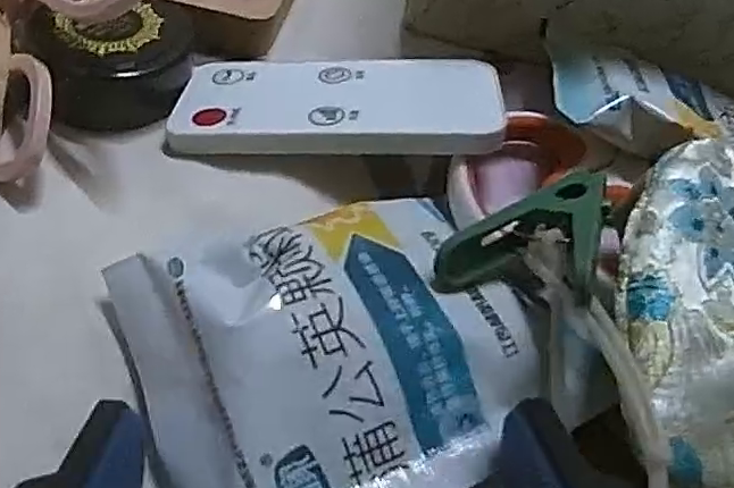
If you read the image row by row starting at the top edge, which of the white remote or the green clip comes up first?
the white remote
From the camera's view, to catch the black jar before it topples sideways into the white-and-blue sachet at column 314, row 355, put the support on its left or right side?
right
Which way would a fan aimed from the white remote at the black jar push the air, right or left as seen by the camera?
left
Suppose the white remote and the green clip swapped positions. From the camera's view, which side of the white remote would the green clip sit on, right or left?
left
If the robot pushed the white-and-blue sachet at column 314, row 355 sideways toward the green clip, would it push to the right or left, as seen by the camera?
right
